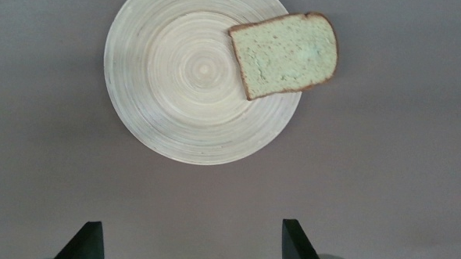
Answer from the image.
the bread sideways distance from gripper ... Right: 11.3 centimeters.
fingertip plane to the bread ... 27.7 centimeters.
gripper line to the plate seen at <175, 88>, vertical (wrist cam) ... Up: 7.1 centimeters.
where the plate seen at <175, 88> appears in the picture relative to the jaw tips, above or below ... Above.
